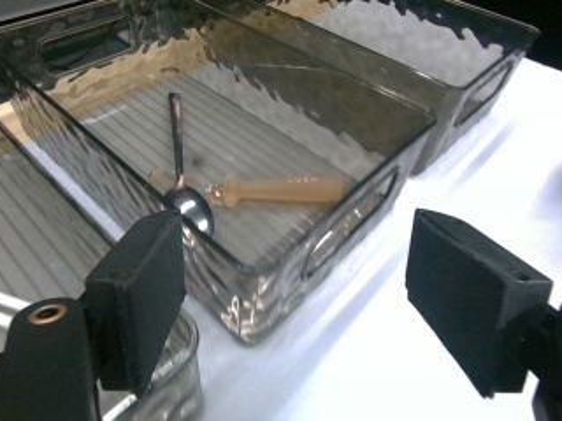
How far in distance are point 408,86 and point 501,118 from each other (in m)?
0.15

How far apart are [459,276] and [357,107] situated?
0.20 m

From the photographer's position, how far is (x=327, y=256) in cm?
20.5

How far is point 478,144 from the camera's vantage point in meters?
0.33

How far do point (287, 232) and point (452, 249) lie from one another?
0.17 metres

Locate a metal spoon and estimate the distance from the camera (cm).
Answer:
(183, 188), 25.2 cm

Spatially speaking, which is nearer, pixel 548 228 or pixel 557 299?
pixel 557 299

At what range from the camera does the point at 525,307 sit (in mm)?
68

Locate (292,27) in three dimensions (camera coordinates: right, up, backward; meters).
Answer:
(0.009, 0.145, -0.301)

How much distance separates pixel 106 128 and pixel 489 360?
30.6cm

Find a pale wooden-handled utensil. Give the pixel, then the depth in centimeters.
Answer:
[285,188], 26.2 centimeters

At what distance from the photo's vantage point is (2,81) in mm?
249

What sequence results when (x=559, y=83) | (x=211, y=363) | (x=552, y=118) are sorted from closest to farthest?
(x=211, y=363), (x=552, y=118), (x=559, y=83)

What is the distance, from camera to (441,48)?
38.2cm

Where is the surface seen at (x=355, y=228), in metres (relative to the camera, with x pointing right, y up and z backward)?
(0.042, -0.011, -0.220)

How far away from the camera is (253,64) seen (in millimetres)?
299

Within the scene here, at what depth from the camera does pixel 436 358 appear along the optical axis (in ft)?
0.69

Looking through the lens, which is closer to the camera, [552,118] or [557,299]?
[557,299]

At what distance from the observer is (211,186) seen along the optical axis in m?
0.27
